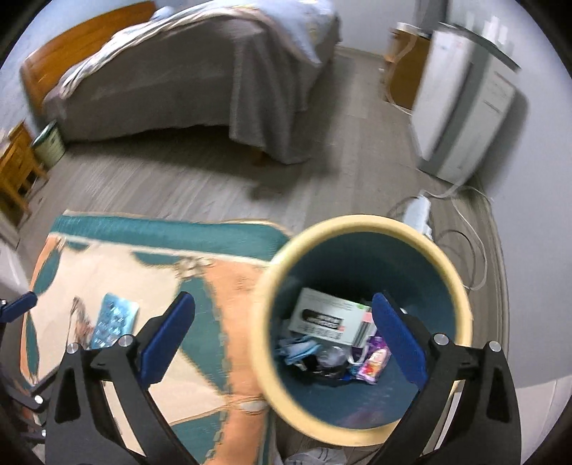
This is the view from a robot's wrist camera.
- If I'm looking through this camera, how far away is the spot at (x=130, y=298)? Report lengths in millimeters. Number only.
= 229
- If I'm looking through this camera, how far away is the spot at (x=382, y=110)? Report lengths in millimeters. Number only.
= 975
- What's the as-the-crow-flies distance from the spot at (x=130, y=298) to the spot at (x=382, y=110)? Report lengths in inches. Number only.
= 51.1
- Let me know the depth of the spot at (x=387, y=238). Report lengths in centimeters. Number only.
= 25.6
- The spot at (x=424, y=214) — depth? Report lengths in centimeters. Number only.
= 50.9
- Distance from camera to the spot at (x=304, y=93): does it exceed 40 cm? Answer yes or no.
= Yes
